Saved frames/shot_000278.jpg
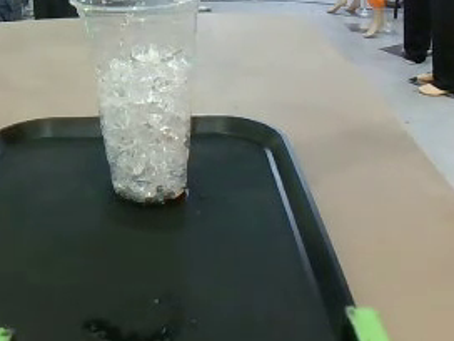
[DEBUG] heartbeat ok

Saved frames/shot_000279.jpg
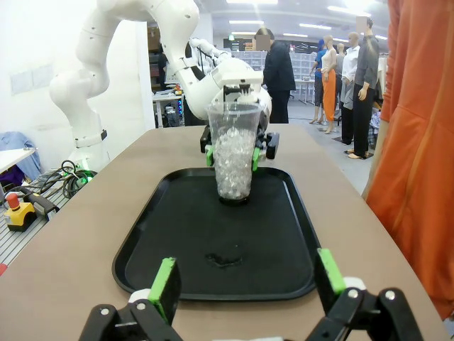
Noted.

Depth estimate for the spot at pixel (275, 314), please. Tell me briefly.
8.8 inches, roughly.
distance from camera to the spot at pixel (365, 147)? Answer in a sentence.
That's 111.5 inches.
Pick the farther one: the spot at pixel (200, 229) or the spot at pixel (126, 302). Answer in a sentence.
The more distant is the spot at pixel (200, 229).
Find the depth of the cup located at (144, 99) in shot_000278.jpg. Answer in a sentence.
That's 15.2 inches.
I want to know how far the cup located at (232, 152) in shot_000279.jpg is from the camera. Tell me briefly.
Roughly 14.8 inches.
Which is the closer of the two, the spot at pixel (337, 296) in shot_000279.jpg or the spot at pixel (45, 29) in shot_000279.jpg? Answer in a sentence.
That's the spot at pixel (337, 296) in shot_000279.jpg.
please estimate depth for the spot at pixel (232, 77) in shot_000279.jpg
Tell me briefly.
Around 17.7 inches.
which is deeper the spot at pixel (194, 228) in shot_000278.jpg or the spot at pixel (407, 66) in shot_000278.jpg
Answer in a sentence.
The spot at pixel (407, 66) in shot_000278.jpg is the farther one.
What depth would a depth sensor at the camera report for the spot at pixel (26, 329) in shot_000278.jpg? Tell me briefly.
About 11.8 inches from the camera.
